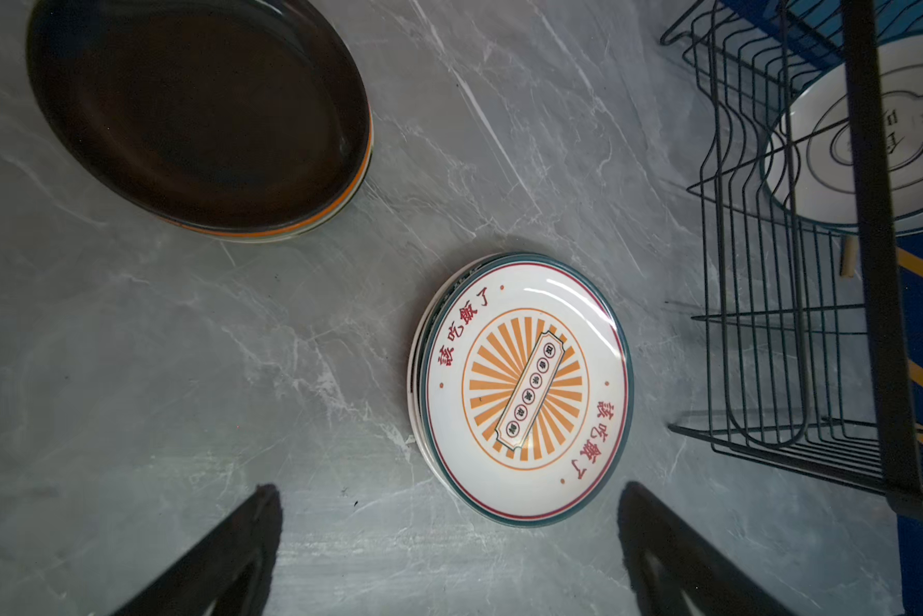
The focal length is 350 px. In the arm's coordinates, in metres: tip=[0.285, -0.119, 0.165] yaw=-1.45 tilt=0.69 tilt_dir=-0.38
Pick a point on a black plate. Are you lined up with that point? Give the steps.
Black plate: pixel (203, 100)
Where the gripper would land, going straight down: (363, 414)
Gap right in the picture ≈ -0.096 m
Gap up in the picture ≈ 0.168 m
Picture right, in the arm's axes = (cos(yaw), sin(yaw)) = (cos(-1.45), sin(-1.45)) = (0.121, -0.993)
Picture up, in the arm's axes = (-sin(yaw), cos(yaw)) = (0.993, 0.121)
Move = gap right × picture right + gap up × picture up = -0.096 × (0.121, -0.993) + 0.168 × (0.993, 0.121) = (0.155, 0.116) m
Target = tip + move = (0.285, -0.119) + (0.155, 0.116) = (0.440, -0.003) m
Distance to move = √(0.155² + 0.116²) = 0.194 m
Lined up (within 0.02 m)? 0.194 ≥ 0.02, so no
